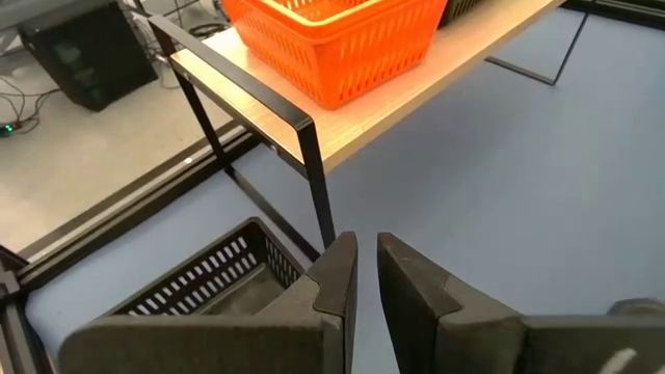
The lateral move that lines the hand up with the black table basket near (197, 281) is 4.9 inches left.
The gripper's remaining advance to be level with the black table basket near (197, 281) is 5.5 inches.
In the eye-in-hand camera, the up/down gap between the gripper's aim and the black table basket near (197, 281) is 4.4 inches down.
